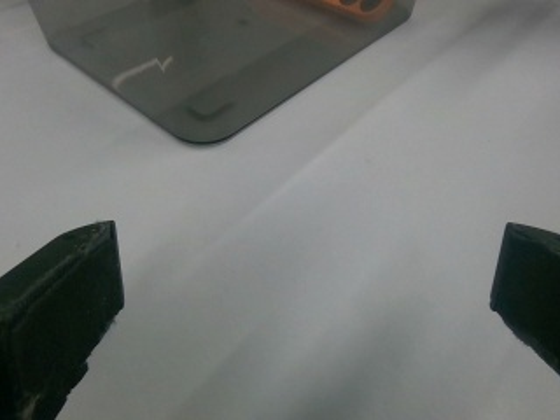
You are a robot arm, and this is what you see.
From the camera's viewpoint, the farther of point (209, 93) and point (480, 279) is point (209, 93).
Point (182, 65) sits twenty-four centimetres from the camera.
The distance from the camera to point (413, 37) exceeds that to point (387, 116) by six centimetres.
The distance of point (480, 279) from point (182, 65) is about twenty centimetres.
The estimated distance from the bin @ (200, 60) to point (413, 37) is fifteen centimetres.
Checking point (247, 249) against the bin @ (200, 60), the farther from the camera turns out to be the bin @ (200, 60).
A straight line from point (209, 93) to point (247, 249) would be eleven centimetres long.
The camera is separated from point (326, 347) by fourteen centimetres.
